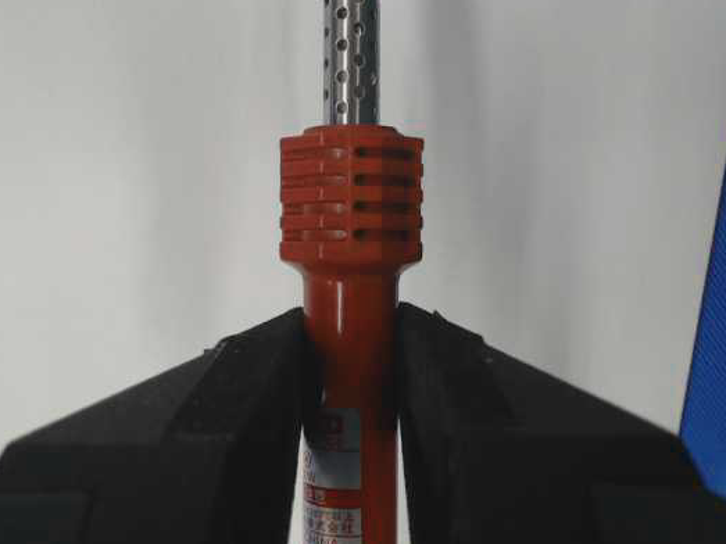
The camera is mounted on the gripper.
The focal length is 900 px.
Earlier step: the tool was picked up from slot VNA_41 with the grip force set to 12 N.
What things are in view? Soldering iron, black gripper fingers, whitish surface, blue strip
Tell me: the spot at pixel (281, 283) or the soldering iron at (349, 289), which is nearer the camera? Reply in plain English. Looks like the soldering iron at (349, 289).
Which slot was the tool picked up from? Slot VNA_41
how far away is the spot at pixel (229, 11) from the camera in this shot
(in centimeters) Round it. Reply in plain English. Roughly 20 cm.
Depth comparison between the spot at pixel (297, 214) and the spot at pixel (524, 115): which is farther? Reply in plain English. It's the spot at pixel (524, 115).
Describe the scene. Two black gripper fingers are on either side of a red-orange tool with a ribbed collar and a perforated metal sleeve. A label with printed text is on its handle. The background is a plain whitish surface, with a strip of blue at the right edge.
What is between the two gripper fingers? It is a soldering iron with a red-orange handle.
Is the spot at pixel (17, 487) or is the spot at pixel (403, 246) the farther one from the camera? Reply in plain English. the spot at pixel (403, 246)
